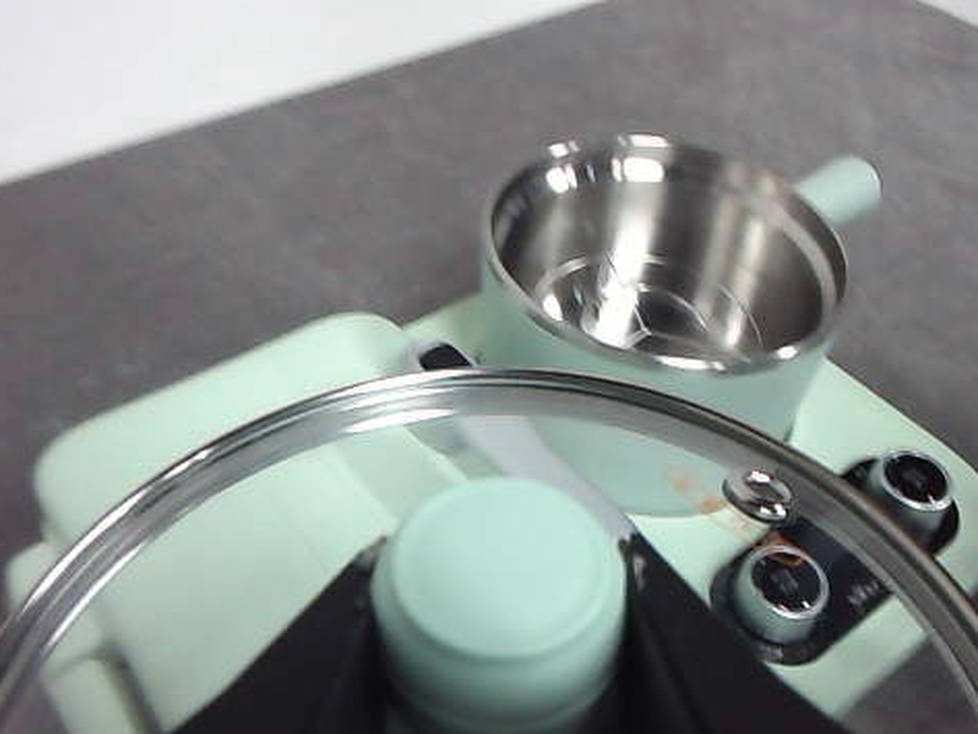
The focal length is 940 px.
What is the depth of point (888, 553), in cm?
15.9
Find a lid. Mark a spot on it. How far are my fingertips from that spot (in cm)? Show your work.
Where the fingertips would meet: pixel (509, 573), depth ~ 12.3 cm
Lid: pixel (203, 646), depth ~ 31.6 cm
Ahead = object depth - fingertip depth = 31.6 - 12.3 = 19.3 cm
Right of the fingertips ~ -10.1 cm
Down from the fingertips ~ 7.0 cm
Total distance = sqrt(ahead**2 + right**2 + down**2) = sqrt(19.3**2 + (-10.1)**2 + 7.0**2) = 22.9 cm
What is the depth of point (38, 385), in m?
0.51
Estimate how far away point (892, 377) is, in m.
0.56
